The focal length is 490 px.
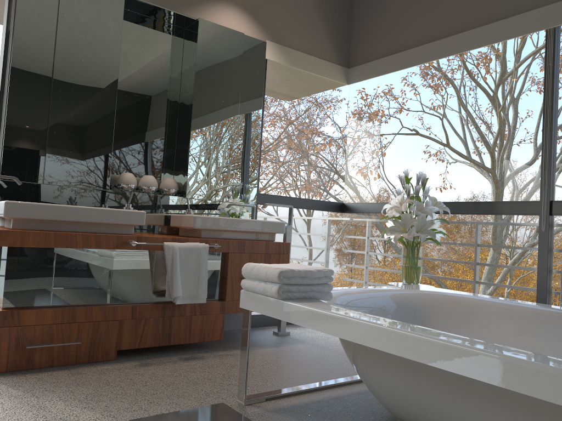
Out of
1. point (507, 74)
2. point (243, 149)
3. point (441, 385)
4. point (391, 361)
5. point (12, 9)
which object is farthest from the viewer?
point (507, 74)

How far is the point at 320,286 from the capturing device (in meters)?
2.12

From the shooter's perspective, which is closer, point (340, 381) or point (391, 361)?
point (391, 361)

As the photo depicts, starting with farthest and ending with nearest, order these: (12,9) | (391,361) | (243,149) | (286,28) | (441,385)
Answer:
1. (286,28)
2. (243,149)
3. (12,9)
4. (391,361)
5. (441,385)

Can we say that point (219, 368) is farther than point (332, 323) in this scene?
Yes

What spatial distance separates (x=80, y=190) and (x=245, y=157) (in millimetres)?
1267

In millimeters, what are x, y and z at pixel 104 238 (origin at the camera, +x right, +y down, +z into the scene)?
(-983, 181, 2711)

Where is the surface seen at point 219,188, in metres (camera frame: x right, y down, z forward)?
(-0.46, -0.13, 3.67)

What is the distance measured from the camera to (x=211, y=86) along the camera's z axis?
363 cm

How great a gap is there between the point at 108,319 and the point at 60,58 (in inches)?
63.5

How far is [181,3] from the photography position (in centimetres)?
352

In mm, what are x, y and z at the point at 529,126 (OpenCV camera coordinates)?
(2563, -819, 5024)

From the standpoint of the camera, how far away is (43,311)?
8.27 feet

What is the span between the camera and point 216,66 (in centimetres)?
365

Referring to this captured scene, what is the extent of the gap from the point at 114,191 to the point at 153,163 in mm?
476

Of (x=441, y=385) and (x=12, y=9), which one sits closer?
(x=441, y=385)

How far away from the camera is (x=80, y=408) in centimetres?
202

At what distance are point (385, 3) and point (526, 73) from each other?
42.4ft

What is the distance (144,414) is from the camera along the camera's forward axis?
79.0 inches

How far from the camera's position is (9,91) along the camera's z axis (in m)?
2.84

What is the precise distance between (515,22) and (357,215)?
13.8 metres

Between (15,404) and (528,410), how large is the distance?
1.94m

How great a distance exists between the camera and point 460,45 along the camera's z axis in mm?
3596
